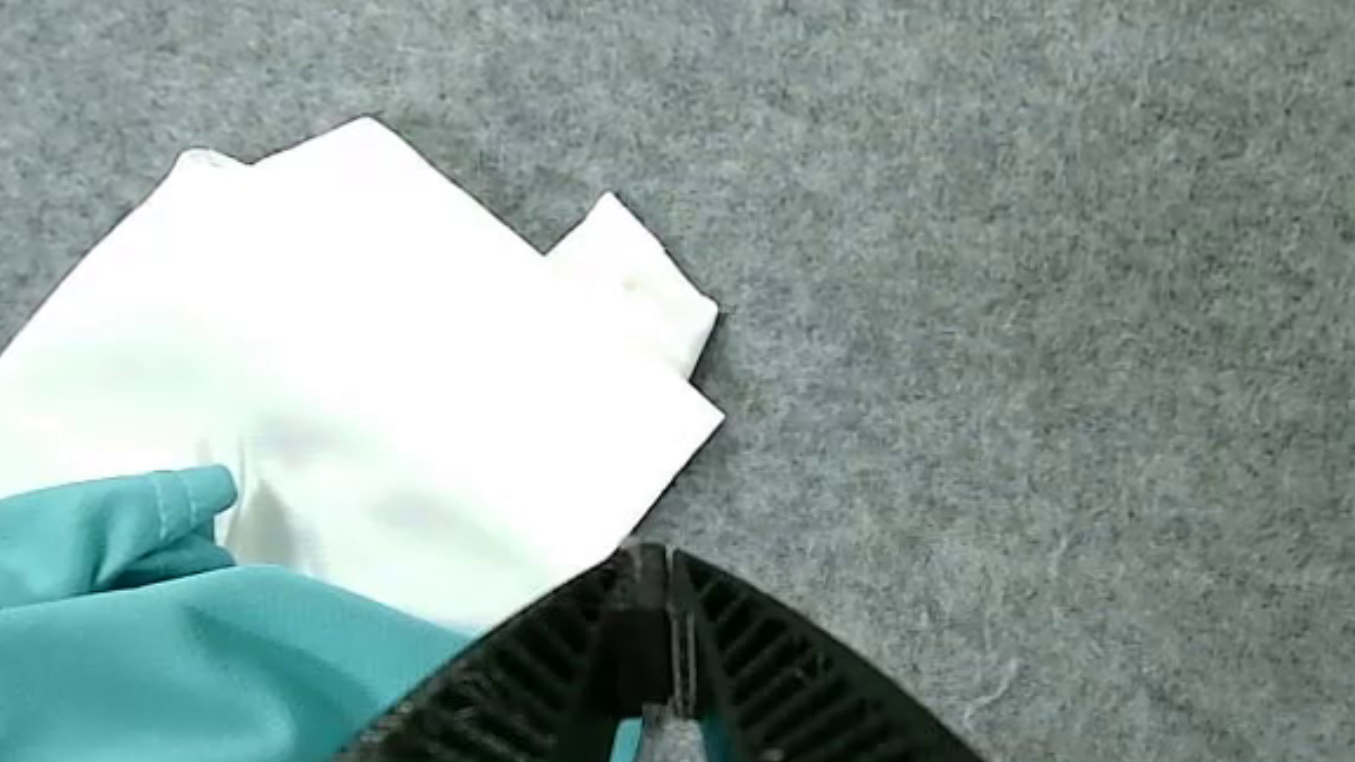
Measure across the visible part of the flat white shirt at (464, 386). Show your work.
Real size ≈ 14.2 cm
Endpoints: (64, 278), (697, 450)
Size in the image = √((697 − 64)² + (450 − 278)²) = 656 px
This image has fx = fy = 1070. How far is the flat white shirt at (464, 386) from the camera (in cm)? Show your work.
Depth = focal length × real size / size in the image = 1070 × 14.2 / 656 = 23.2 cm
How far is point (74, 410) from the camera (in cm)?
23.2
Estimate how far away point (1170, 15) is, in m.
0.245
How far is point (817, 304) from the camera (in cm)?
24.6
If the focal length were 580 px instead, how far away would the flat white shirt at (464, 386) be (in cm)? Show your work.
Depth = focal length × real size / size in the image = 580 × 14.2 / 656 = 12.6 cm
